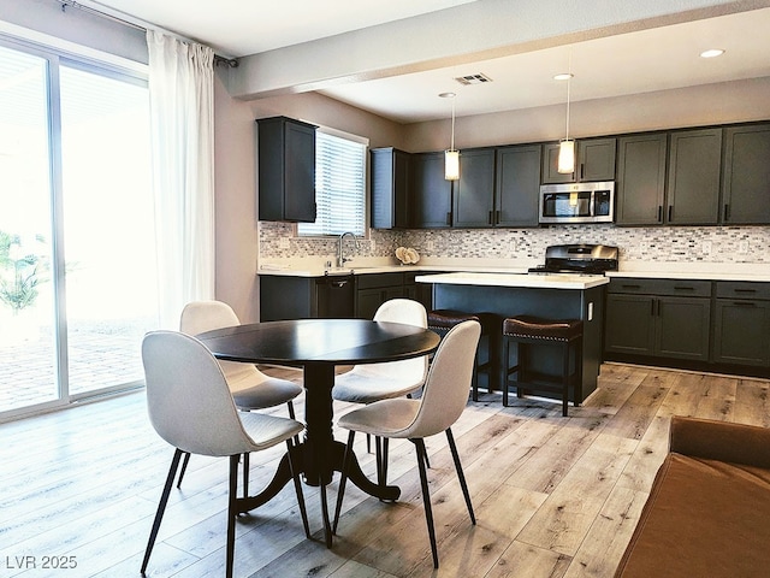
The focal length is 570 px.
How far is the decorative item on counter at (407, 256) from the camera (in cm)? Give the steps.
Opposite edges: (395, 255), (420, 255)
Real size ≈ 30.7 cm
Apparent size = 420 - 395 = 25 px
Depth = focal length * real size / apparent size = 570 * 30.7 / 25 = 700.0 cm
